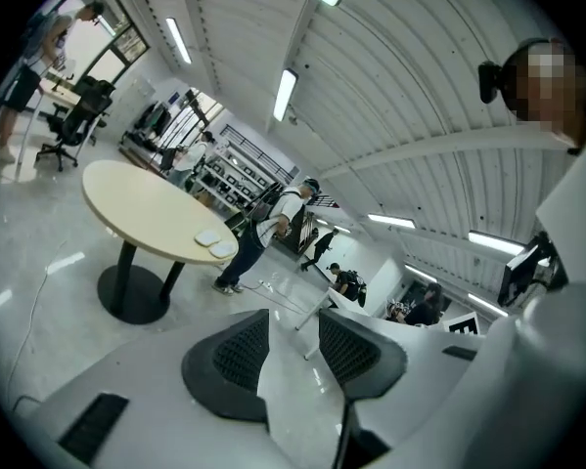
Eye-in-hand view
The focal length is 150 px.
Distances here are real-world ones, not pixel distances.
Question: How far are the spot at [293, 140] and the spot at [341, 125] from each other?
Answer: About 5.3ft.

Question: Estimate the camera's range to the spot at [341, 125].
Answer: About 6.5ft.

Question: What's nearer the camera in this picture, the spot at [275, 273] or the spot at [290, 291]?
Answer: The spot at [290, 291].

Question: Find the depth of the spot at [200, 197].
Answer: About 10.1ft.

